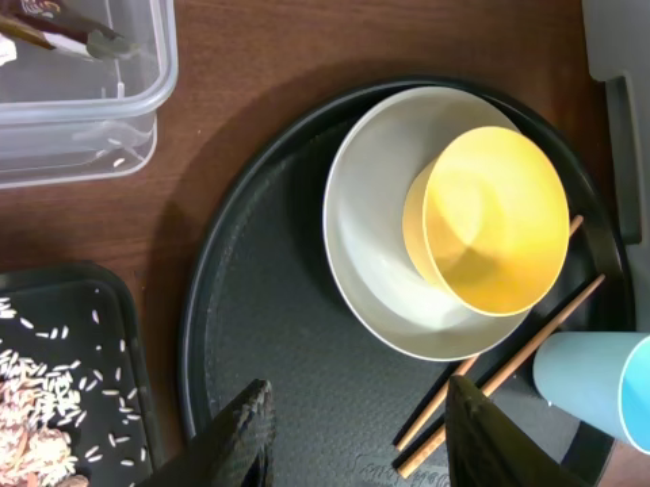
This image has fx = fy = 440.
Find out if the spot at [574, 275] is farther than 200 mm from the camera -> Yes
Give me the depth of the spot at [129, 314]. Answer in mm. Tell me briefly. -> 247 mm or so.
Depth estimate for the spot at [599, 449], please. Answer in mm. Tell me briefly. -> Approximately 341 mm.
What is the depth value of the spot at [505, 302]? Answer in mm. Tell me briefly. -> Somewhere near 283 mm.
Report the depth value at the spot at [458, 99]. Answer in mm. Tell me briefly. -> 310 mm from the camera.
